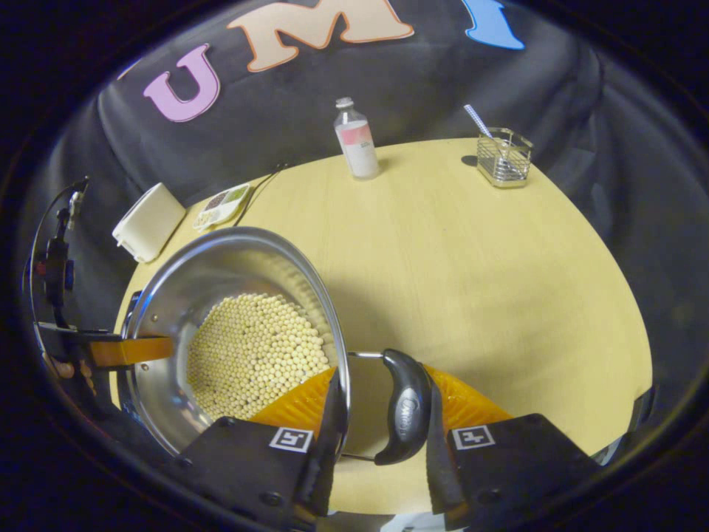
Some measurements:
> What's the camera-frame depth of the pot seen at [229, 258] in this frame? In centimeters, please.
21.8 cm.
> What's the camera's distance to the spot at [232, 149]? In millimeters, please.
548 mm.
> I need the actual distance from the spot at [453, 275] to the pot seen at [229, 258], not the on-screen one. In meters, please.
0.252 m.
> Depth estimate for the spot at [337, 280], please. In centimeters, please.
31.9 cm.
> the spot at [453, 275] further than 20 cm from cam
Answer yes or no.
Yes.
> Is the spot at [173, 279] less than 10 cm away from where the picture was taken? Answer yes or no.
No.
